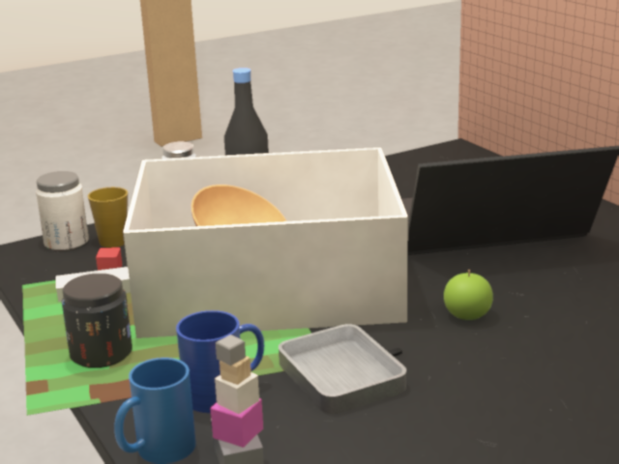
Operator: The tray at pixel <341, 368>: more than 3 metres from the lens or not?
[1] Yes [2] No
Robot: [2]
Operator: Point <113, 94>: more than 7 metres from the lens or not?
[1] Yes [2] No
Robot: [2]
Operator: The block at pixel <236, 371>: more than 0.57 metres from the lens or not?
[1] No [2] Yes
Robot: [2]
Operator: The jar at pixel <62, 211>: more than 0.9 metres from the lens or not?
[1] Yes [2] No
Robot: [1]
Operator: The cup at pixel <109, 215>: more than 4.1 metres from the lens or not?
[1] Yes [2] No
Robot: [2]
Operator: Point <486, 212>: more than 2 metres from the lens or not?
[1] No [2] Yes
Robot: [1]
